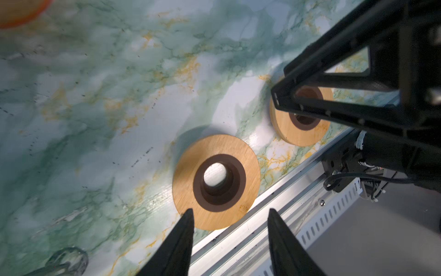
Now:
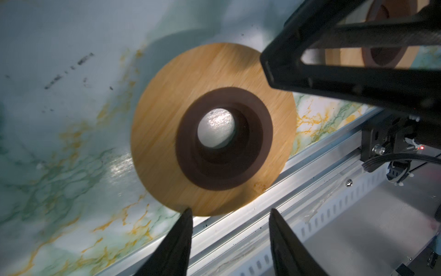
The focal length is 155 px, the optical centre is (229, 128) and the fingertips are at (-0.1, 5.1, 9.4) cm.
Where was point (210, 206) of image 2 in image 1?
[214, 223]
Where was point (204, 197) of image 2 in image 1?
[209, 217]
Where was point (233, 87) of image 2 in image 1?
[219, 154]
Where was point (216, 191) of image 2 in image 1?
[216, 212]
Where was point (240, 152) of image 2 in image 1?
[229, 187]
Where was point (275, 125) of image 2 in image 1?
[246, 169]
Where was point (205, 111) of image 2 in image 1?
[206, 168]
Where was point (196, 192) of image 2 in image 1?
[205, 213]
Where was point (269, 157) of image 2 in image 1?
[245, 188]
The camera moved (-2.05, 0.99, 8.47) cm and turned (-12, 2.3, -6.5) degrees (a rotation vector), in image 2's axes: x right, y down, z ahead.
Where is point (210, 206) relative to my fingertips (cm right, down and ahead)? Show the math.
In image 1: (214, 223)
Lens distortion: small, but non-square pixels can throw off triangulation
Depth by eye ≈ 9.8 cm
Right of the camera ≈ -1.2 cm
Down from the camera ≈ 4.7 cm
From the fingertips = (right, down, depth) - fingertips = (-1.2, 4.7, 9.8) - (-0.1, 5.1, 9.4) = (-1.1, -0.4, 0.4) cm
If I closed now, would that point be between the fingertips? maybe
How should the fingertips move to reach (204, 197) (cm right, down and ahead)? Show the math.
In image 1: (209, 217)
Lens distortion: small, but non-square pixels can throw off triangulation
Depth by eye ≈ 9.5 cm
Right of the camera ≈ -1.6 cm
Down from the camera ≈ 4.0 cm
From the fingertips = (right, down, depth) - fingertips = (-1.6, 4.0, 9.5) - (-0.1, 5.1, 9.4) = (-1.5, -1.1, 0.1) cm
If I closed now, would that point be between the fingertips? maybe
